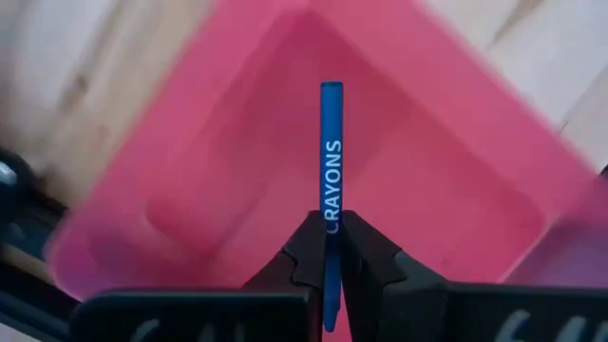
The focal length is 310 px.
* **the spot at x=262, y=133 z distance from camera:** 7.5 in.
* **closer to camera (the blue crayon at x=331, y=171 vs the spot at x=236, y=162):** The blue crayon at x=331, y=171.
* **distance from the blue crayon at x=331, y=171 to the spot at x=104, y=52:** 6.3 in.
